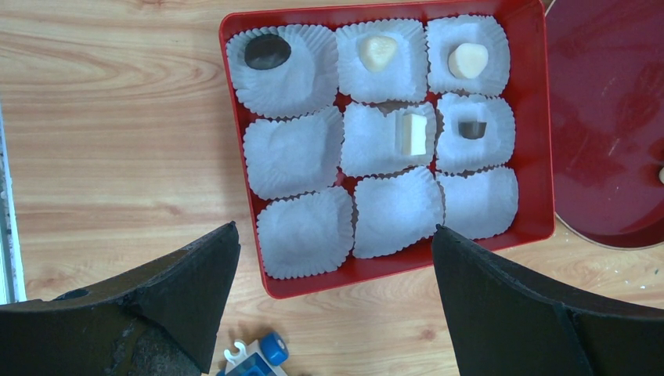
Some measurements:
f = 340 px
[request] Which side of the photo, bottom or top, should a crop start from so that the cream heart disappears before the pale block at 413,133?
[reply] Top.
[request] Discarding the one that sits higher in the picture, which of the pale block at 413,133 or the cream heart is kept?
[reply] The pale block.
